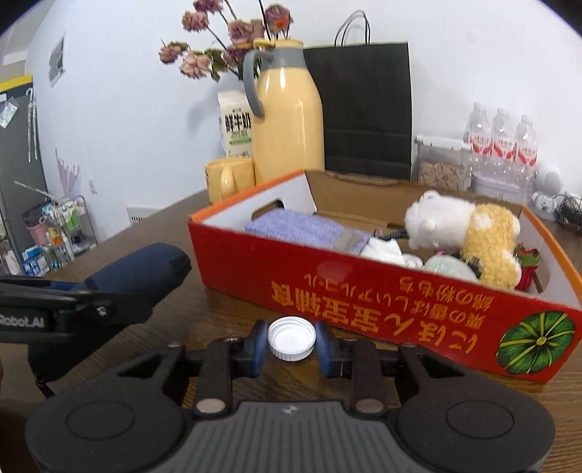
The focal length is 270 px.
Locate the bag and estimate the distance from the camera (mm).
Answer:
(368, 109), 481 mm

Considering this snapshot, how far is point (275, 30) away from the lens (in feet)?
1.199

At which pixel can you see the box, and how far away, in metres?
(363, 287), 0.165 metres

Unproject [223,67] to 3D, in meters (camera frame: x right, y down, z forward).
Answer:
(-0.163, -0.463, 0.506)

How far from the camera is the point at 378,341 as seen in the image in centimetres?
18.5

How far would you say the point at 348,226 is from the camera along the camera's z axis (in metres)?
0.373

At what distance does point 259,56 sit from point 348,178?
271mm

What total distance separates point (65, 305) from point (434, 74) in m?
0.730

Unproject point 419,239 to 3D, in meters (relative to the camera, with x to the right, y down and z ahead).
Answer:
(0.126, -0.023, 0.245)

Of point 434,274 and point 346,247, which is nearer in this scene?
point 434,274

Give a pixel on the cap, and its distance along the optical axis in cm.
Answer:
(291, 338), 13.4 cm

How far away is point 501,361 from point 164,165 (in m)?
1.127

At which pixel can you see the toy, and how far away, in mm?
[465,232], 214 mm

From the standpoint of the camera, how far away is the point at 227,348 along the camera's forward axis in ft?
0.291

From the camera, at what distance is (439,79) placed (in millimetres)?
455

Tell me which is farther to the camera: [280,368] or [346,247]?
[346,247]

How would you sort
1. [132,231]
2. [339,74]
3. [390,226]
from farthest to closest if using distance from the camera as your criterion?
[339,74] → [132,231] → [390,226]

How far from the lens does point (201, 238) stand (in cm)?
22.5

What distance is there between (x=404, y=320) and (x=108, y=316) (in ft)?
0.564

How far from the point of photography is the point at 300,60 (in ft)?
1.314

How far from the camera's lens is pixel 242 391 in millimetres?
160
